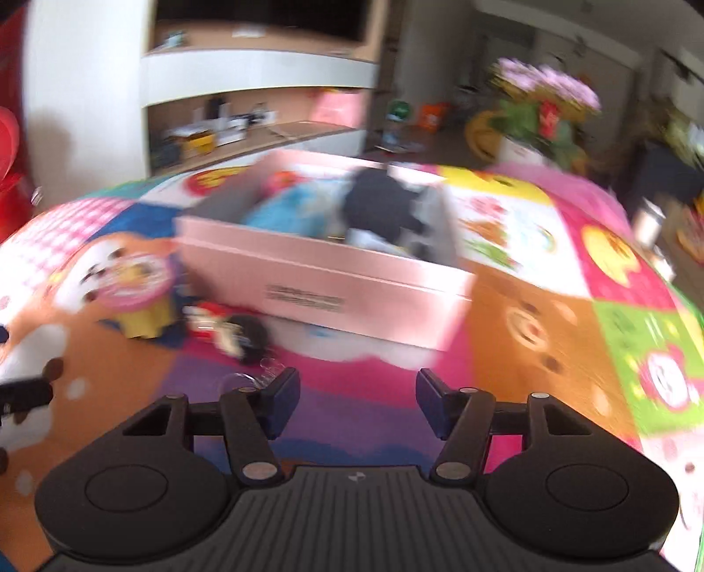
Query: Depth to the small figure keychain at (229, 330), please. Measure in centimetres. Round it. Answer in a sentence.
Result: Along the camera's viewing axis, the small figure keychain at (229, 330) is 19 cm out.
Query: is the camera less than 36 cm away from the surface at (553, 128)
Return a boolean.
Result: False
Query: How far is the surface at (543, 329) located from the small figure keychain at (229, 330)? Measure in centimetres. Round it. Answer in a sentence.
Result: The direct distance between the surface at (543, 329) and the small figure keychain at (229, 330) works out to 27 cm.
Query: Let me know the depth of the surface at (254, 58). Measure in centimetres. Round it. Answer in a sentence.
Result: In camera coordinates, the surface at (254, 58) has a depth of 115 cm.
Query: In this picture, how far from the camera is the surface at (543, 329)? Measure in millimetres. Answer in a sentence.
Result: From the lens, the surface at (543, 329) is about 272 mm away.
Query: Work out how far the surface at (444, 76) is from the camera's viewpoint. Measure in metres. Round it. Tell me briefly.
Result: The surface at (444, 76) is at a depth of 3.81 m.
